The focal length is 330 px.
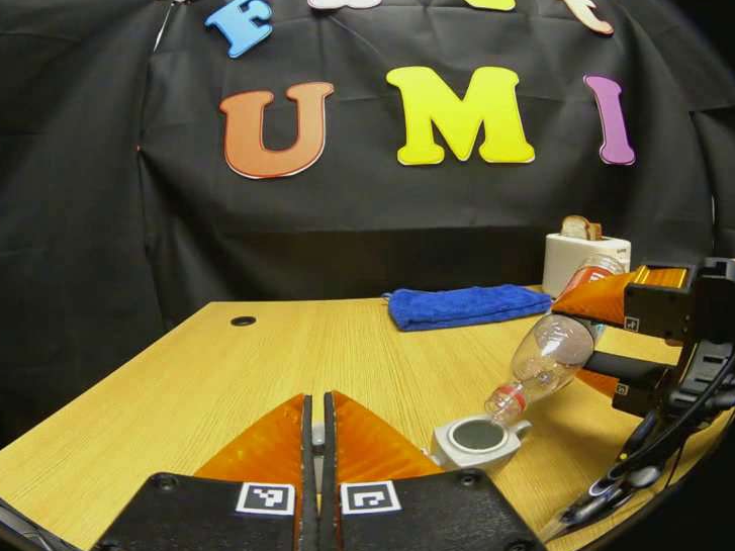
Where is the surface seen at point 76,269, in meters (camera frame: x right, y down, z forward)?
(-0.676, -0.007, 0.530)

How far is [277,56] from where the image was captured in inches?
26.81

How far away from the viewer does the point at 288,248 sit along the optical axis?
0.76 metres

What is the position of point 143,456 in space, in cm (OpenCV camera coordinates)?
(-19.8, 19.8, 20.1)

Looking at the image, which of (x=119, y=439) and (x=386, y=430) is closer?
(x=386, y=430)

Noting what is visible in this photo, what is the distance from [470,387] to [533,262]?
50.8 cm

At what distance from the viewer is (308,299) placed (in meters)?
0.79

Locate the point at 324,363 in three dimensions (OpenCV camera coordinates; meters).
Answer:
(-0.060, 0.145, 0.450)

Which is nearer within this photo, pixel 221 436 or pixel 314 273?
pixel 221 436

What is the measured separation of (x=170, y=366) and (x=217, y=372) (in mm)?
81

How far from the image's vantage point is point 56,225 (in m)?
0.47

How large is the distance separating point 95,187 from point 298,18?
2.618 feet

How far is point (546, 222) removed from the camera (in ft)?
2.34

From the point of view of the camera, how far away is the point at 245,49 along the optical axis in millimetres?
677

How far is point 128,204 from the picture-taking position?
667 millimetres

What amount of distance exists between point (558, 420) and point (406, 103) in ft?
2.50

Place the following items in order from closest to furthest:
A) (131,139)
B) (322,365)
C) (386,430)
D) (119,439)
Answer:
(386,430) < (119,439) < (322,365) < (131,139)

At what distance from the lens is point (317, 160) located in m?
0.72

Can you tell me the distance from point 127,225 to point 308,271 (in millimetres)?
511

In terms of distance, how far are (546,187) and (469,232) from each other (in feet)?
0.82

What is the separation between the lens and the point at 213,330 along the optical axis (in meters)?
0.56

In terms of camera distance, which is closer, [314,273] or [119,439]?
[119,439]

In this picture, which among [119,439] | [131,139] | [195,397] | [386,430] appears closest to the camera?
[386,430]
